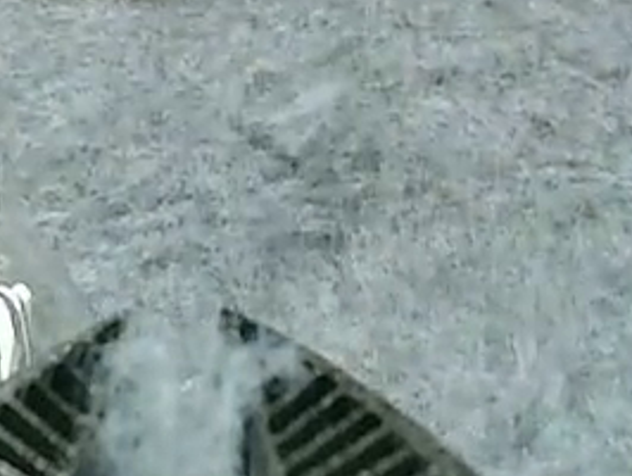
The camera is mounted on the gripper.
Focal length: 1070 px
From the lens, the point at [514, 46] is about 0.254 m away.
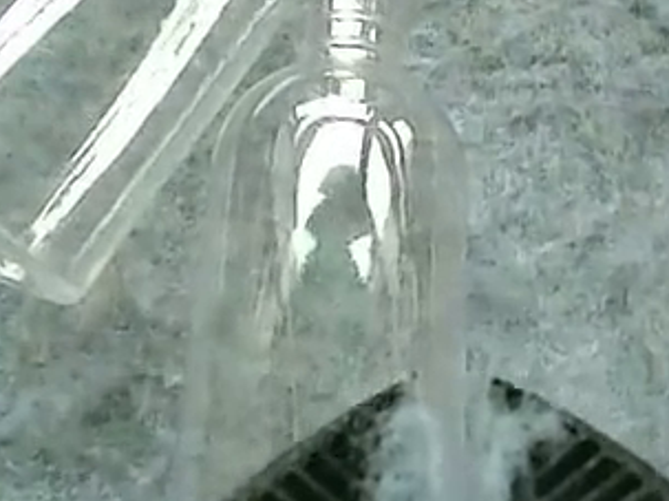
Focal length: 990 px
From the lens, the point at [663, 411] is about 0.168 m away.
